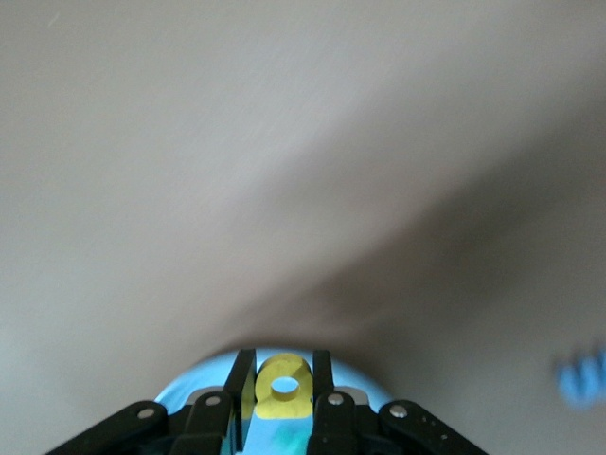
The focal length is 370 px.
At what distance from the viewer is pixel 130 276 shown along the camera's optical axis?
0.246 metres

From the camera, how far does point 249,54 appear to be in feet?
0.682

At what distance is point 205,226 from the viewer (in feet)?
0.767

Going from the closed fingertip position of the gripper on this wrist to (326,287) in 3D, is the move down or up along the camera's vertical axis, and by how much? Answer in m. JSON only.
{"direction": "up", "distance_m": 0.026}

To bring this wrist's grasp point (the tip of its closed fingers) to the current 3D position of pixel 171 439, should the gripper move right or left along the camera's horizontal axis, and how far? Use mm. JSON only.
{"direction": "left", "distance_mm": 28}

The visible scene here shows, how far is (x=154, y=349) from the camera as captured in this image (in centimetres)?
25.8

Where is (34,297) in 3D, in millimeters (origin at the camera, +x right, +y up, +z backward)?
(-190, -46, -255)

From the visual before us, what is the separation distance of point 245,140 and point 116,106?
0.081 meters

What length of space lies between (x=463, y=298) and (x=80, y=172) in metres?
0.256

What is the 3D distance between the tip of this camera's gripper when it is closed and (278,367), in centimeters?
1.7

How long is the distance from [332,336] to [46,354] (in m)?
0.209

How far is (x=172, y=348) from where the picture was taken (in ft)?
0.842

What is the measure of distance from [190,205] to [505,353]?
225 millimetres

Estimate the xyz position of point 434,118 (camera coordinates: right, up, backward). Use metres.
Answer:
(0.073, 0.065, -0.209)

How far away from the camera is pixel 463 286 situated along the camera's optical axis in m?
0.231

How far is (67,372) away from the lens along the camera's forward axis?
0.268 meters

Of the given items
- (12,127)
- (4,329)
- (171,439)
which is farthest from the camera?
(4,329)

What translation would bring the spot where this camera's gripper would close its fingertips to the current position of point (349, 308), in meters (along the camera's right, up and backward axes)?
(0.039, 0.012, -0.076)

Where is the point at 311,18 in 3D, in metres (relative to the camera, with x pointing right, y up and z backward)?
(0.003, 0.118, -0.201)

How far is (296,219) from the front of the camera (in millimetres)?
228

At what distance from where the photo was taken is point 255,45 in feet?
0.677

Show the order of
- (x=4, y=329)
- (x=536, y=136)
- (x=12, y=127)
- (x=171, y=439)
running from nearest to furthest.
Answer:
(x=171, y=439) < (x=536, y=136) < (x=12, y=127) < (x=4, y=329)

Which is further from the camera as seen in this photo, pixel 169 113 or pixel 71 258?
pixel 71 258

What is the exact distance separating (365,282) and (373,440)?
13.4 centimetres

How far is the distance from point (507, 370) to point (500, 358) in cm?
1.0

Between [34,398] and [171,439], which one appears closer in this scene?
[171,439]
